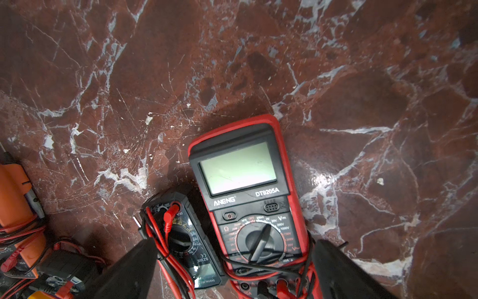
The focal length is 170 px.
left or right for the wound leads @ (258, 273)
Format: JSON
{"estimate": "right"}
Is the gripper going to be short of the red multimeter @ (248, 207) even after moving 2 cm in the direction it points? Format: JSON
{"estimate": true}
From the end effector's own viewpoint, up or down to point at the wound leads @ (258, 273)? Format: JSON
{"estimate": "down"}
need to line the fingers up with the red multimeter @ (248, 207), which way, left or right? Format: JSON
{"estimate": "right"}
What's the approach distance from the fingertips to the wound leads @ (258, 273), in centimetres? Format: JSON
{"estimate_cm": 3}
